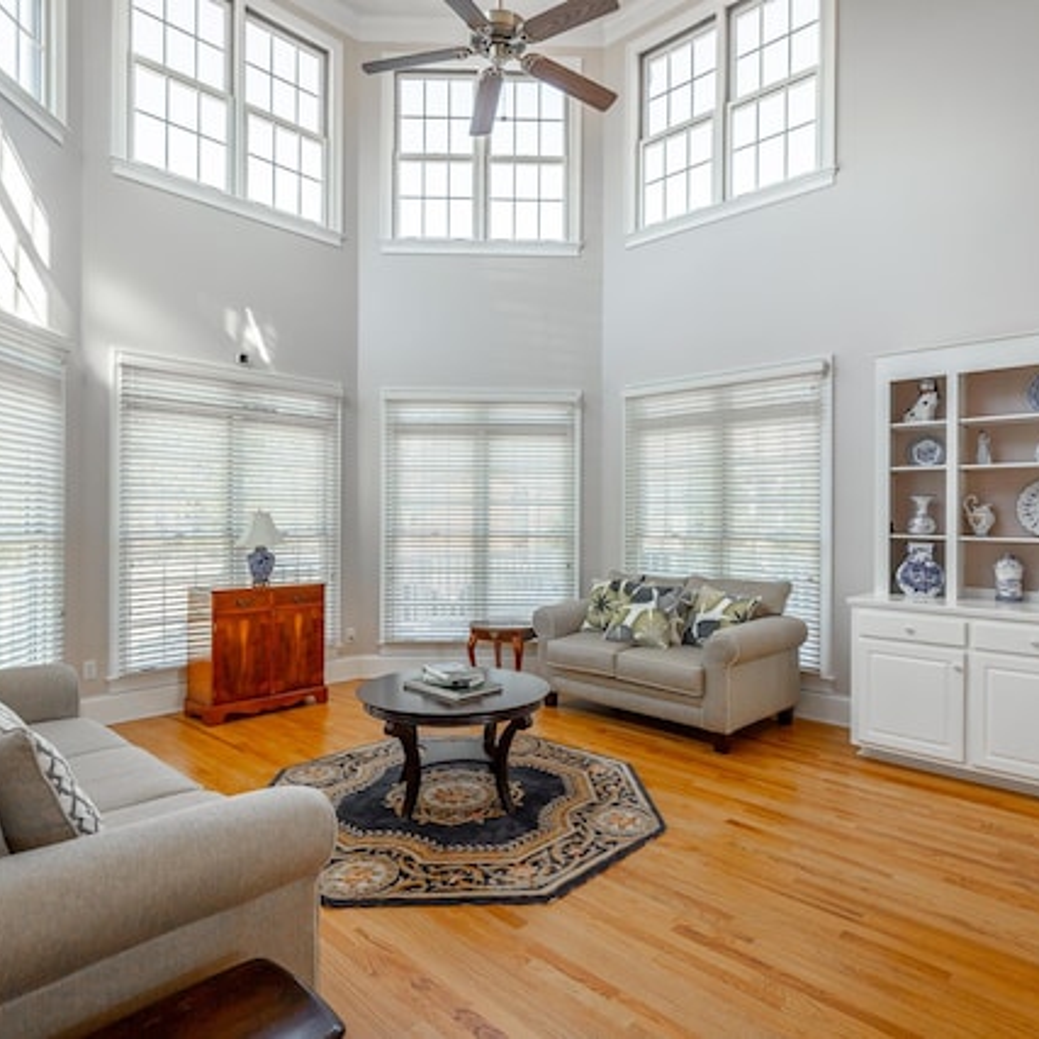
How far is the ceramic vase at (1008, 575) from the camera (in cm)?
391.4
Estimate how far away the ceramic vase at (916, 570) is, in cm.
410.9
